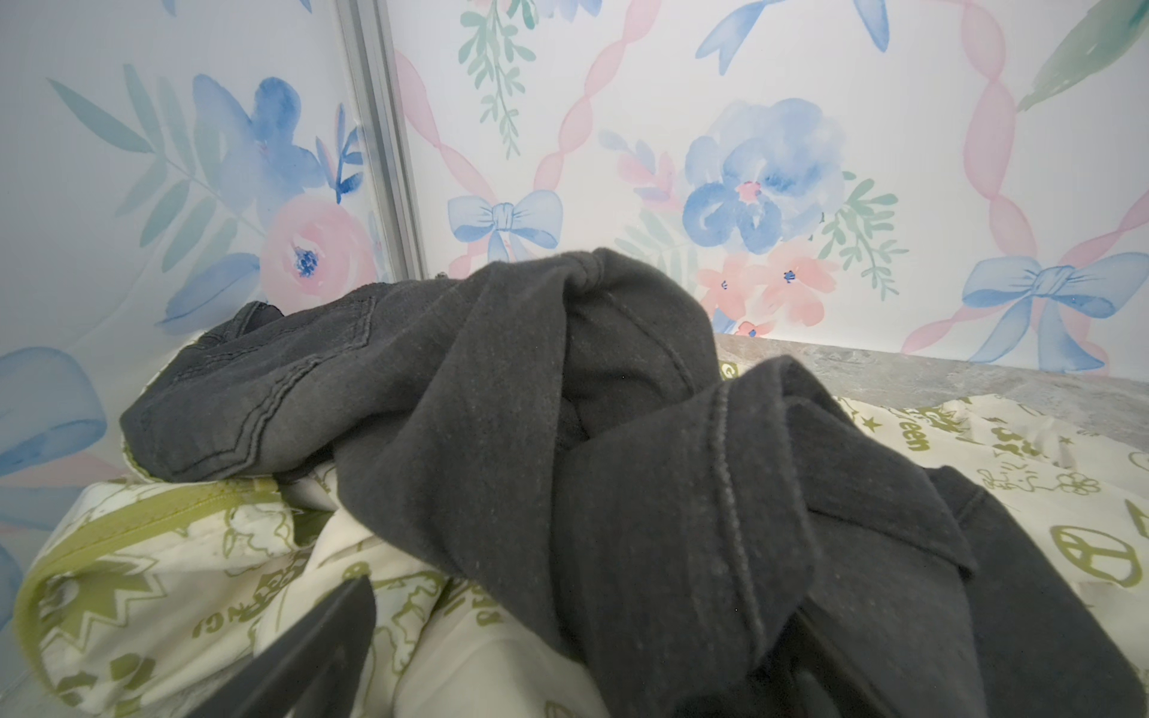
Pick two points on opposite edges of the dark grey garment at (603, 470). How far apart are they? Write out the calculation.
Real size ≈ 11.1 cm
Edges: (523, 623), (693, 300)
Size in pixels = √((693 - 523)² + (623 - 300)²) = 365 px
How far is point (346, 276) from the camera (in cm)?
43.3
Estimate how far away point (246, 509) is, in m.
0.16
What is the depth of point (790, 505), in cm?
7.2
